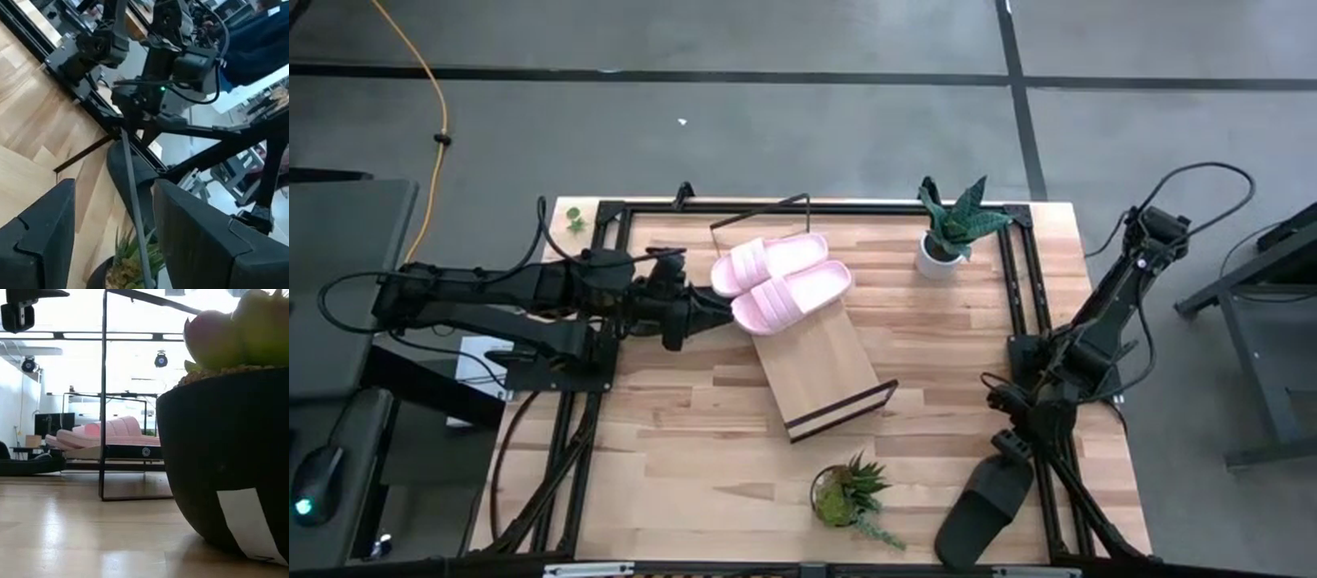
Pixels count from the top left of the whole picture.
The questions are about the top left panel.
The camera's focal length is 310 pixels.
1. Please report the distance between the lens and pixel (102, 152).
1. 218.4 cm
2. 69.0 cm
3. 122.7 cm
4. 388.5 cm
2
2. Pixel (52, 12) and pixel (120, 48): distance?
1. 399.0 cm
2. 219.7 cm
2
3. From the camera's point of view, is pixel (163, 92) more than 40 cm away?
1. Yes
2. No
1
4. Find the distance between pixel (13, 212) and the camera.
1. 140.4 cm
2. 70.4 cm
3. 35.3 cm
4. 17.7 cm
3
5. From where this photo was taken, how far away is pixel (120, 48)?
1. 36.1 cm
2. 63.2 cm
2
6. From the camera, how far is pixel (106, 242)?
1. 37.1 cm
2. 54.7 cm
2
